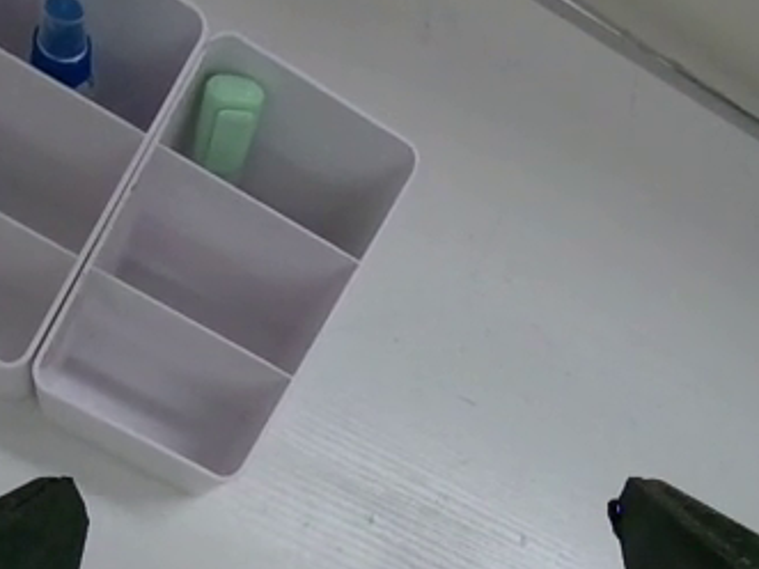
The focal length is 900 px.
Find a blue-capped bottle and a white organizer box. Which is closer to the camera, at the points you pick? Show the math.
Blue-capped bottle: pixel (60, 40), depth ≈ 33.5 cm
White organizer box: pixel (120, 317), depth ≈ 38.1 cm
Comparison: 33.5 < 38.1
Closer: blue-capped bottle
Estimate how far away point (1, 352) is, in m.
0.41
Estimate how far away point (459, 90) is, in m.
0.54
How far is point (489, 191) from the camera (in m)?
0.54
